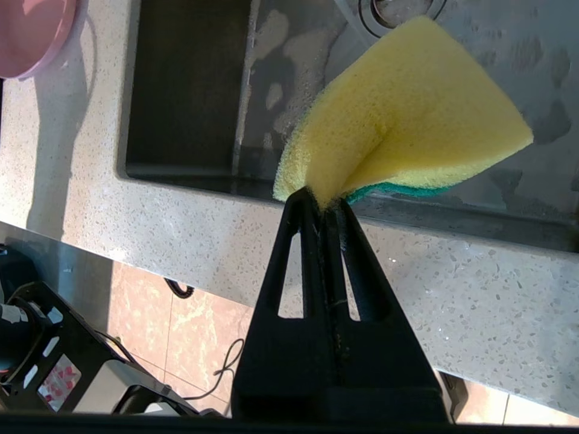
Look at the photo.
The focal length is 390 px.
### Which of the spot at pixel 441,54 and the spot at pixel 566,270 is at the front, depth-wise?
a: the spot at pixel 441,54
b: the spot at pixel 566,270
a

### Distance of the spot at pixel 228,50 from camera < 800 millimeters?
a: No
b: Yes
b

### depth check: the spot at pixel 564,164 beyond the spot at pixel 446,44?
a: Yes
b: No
a

